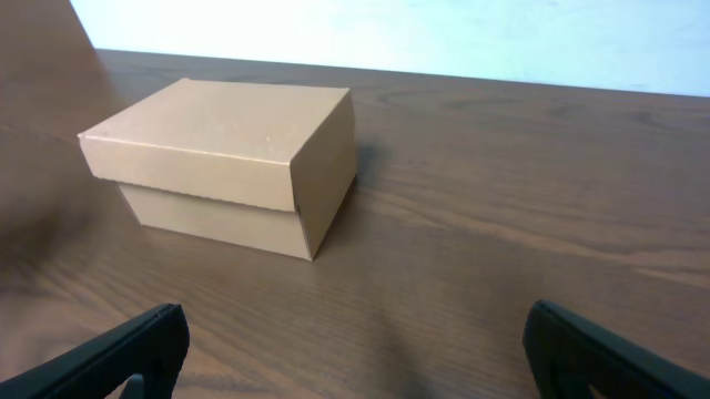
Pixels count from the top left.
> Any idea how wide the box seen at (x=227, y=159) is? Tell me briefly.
Side to side, the width of the box seen at (x=227, y=159) is about 15.5 cm.
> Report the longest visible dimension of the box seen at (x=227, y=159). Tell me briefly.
The longest measurement of the box seen at (x=227, y=159) is around 23.8 cm.
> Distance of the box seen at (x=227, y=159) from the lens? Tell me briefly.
Along the camera's viewing axis, the box seen at (x=227, y=159) is 25.3 cm out.
